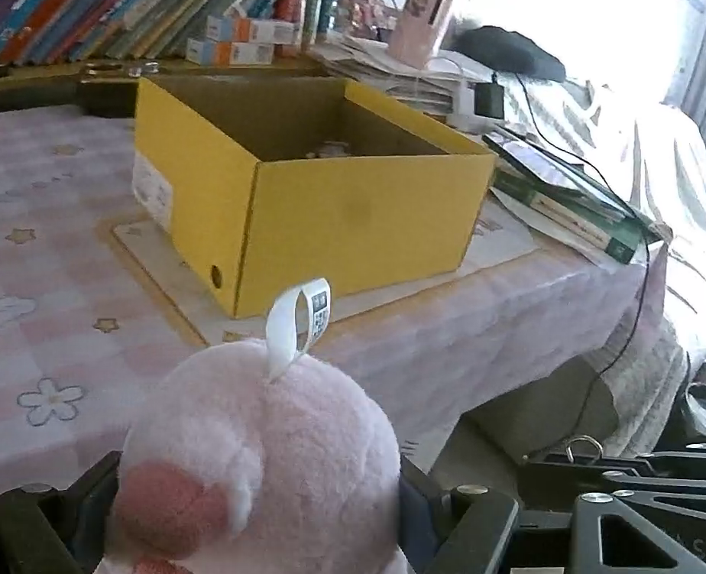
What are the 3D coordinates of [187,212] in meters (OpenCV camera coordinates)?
(-0.124, -0.058, 0.420)

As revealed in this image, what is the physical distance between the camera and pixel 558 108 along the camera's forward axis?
1.675 meters

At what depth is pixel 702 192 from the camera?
8.103 ft

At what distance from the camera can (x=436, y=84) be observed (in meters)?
0.928

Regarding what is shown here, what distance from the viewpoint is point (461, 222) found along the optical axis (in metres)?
0.493

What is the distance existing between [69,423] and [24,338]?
81mm

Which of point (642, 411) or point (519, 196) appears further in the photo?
point (642, 411)

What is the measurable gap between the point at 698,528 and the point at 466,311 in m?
0.359

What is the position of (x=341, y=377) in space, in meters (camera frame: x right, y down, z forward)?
(-0.002, 0.019, 0.122)

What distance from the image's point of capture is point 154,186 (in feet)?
1.523

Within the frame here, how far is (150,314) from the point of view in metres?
0.374

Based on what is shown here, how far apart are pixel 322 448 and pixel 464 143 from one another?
16.95 inches

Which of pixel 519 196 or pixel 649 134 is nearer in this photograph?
pixel 519 196

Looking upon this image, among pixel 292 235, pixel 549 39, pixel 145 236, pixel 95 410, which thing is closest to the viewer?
pixel 95 410

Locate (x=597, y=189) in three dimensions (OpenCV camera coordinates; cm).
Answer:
(36.4, -14.6, 78.3)

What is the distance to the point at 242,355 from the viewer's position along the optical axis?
0.116 metres

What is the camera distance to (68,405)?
0.288 meters

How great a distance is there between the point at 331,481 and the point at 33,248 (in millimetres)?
392

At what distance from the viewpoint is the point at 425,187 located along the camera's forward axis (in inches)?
17.03

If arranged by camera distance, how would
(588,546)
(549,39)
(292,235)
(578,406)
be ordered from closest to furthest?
1. (588,546)
2. (292,235)
3. (578,406)
4. (549,39)

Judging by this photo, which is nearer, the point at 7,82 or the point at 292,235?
the point at 292,235

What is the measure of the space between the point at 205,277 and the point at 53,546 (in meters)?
0.352

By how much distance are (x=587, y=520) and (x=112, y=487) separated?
9.0cm
